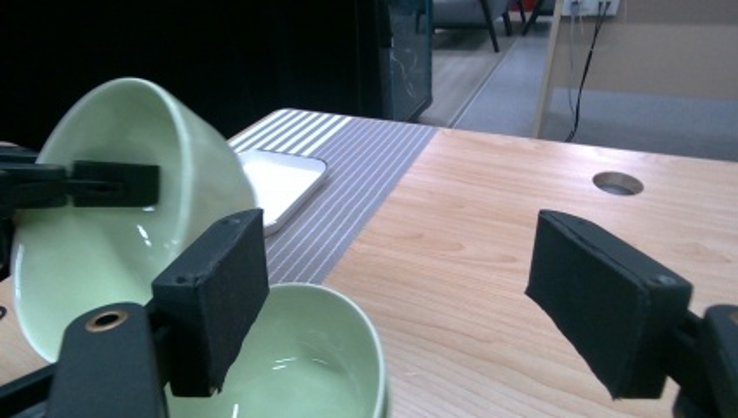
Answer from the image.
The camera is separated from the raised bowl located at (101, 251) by 213mm.
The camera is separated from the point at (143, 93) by 190mm.
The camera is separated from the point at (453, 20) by 2997mm.
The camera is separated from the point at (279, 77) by 1547mm.
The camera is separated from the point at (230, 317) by 75mm.
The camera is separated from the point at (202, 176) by 145mm.
